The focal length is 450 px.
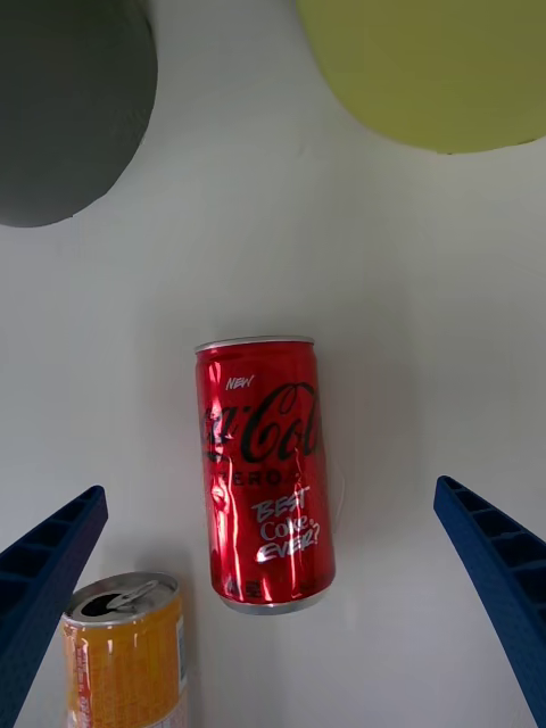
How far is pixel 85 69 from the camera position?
0.194m

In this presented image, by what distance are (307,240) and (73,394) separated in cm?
15.5

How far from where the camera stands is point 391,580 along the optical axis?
0.204m

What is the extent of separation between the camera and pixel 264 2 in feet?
0.766

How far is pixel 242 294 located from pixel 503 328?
0.405 feet

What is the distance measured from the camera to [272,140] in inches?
9.01

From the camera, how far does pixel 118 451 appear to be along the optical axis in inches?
9.56

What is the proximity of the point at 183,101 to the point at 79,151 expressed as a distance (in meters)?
0.066

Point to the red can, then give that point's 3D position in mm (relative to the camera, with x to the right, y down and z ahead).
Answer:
[264, 472], at (-3, 40, 167)

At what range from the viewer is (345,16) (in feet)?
0.485

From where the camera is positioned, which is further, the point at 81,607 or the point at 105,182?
the point at 105,182

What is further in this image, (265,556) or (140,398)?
(140,398)

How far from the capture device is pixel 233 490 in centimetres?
16.9

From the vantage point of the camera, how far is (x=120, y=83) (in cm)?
21.6

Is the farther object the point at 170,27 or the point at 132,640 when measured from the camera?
the point at 170,27

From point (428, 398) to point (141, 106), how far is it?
213 millimetres

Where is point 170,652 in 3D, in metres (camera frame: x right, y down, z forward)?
(-0.045, 0.126, 0.194)

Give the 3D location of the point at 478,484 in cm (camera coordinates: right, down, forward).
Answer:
(9.2, 5.3, 19.7)
